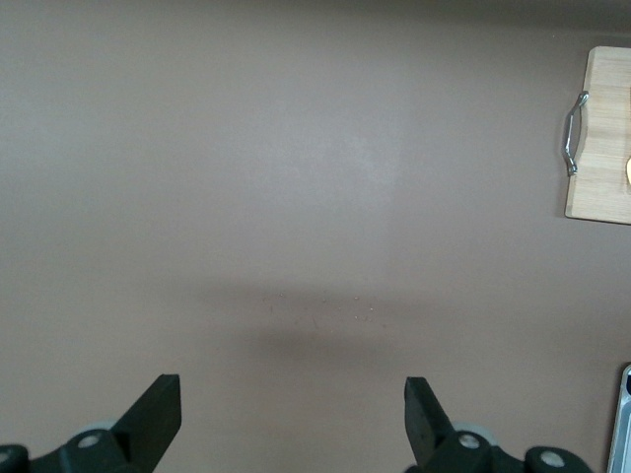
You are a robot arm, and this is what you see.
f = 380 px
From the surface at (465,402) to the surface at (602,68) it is 52.0 cm.
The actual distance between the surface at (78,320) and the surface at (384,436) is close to 50.8 cm.
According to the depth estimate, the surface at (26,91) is 56.5 cm from the camera.
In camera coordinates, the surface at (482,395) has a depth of 57.7 cm.
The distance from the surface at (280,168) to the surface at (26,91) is 39.8 cm.
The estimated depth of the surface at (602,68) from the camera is 53.0 cm.
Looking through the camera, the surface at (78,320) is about 59.0 cm away.
